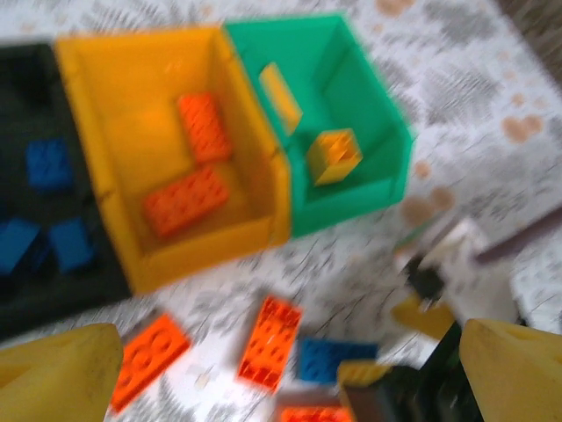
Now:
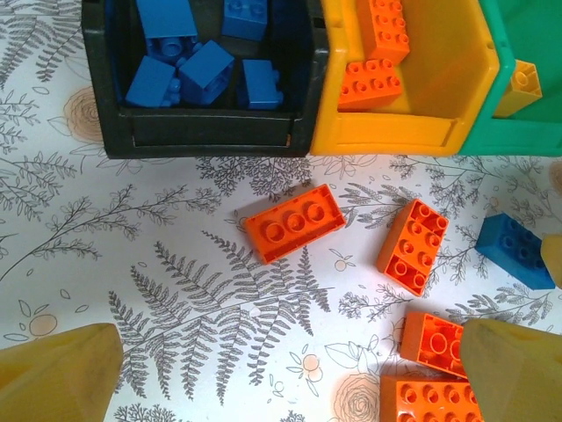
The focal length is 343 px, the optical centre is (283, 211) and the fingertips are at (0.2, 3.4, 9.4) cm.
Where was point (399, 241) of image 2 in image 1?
[250, 344]
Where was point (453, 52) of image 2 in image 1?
[255, 156]
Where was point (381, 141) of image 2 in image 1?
[203, 259]
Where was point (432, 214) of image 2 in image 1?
[279, 308]
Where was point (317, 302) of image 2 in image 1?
out of view
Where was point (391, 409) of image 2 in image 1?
out of view
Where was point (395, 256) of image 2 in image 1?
[247, 360]
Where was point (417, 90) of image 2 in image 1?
[246, 185]
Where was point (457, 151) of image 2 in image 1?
[289, 239]
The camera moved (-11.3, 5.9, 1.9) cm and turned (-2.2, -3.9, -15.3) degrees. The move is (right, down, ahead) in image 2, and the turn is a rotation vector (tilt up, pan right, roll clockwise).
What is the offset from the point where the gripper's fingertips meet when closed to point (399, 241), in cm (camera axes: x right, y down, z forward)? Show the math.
In image 1: (250, 344)
Lens distortion: small
With the camera's turn undone = (250, 344) rotated by (2.2, 3.9, 15.3) degrees = (242, 318)
Shift in x = 242 - 399 = -157 px
Pixels from centre = 242 - 283 = -41 px
Depth = (focal length * move right - pixels from centre * move ahead) / shift = (343 * (-11.3) - (-41) * 1.9) / (-157) = (-3875.9 - (-77.9)) / (-157) = -3798 / (-157) = 24.2 cm
Right of the camera = (x - centre x) * depth / focal length = (399 - 283) * 24.2 / 343 = 8.2 cm
Down from the camera = (y - centre y) * depth / focal length = (241 - 211) * 24.2 / 343 = 2.1 cm
Offset = (right, down, depth) - fingertips = (8.2, 2.1, 24.2) - (0.2, 3.4, 9.4) = (8.0, -1.3, 14.8) cm
If I closed now, would that point be between the fingertips? no
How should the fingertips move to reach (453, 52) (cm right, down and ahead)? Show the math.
In image 1: (255, 156)
Lens distortion: small
With the camera's turn undone = (255, 156) rotated by (2.2, 3.9, 15.3) degrees = (295, 140)
Shift in x = 295 - 453 = -158 px
Pixels from centre = 295 - 283 = 12 px
Depth = (focal length * move right - pixels from centre * move ahead) / shift = (343 * (-11.3) - 12 * 1.9) / (-158) = (-3875.9 - 22.8) / (-158) = -3898.7 / (-158) = 24.7 cm
Right of the camera ≈ 12.4 cm
Down from the camera ≈ -11.6 cm
Offset = (right, down, depth) - fingertips = (12.4, -11.6, 24.7) - (0.2, 3.4, 9.4) = (12.2, -15.0, 15.3) cm
If I closed now, would that point be between the fingertips? no
